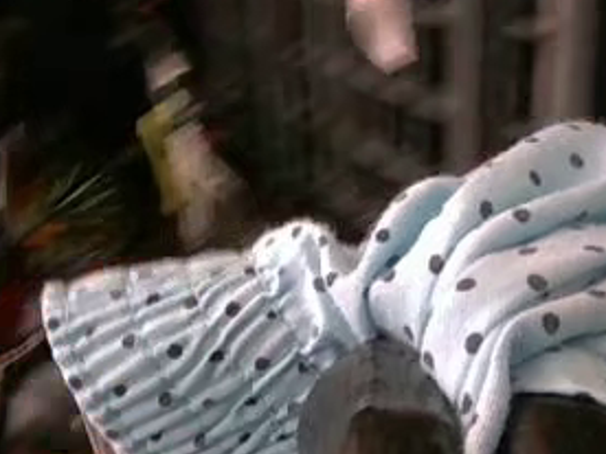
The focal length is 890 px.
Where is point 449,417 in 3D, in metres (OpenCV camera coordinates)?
(0.012, 0.016, 0.074)

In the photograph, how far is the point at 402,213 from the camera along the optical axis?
10.8 cm

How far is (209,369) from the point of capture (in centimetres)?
11.5

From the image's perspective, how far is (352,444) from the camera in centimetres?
6.9

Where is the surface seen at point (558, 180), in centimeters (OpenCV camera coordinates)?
(3.0, -0.5, 10.5)

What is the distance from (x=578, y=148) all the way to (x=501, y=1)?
0.95 metres

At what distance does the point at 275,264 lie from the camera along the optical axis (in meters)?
0.12

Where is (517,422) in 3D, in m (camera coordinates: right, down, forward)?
(0.018, 0.016, 0.072)

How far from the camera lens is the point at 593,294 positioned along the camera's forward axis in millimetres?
86

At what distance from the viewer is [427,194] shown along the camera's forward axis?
10.8 centimetres

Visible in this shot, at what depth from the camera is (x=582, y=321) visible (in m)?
0.08

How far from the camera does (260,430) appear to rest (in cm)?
11.5

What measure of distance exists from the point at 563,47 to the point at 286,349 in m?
0.91

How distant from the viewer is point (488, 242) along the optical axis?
95 millimetres
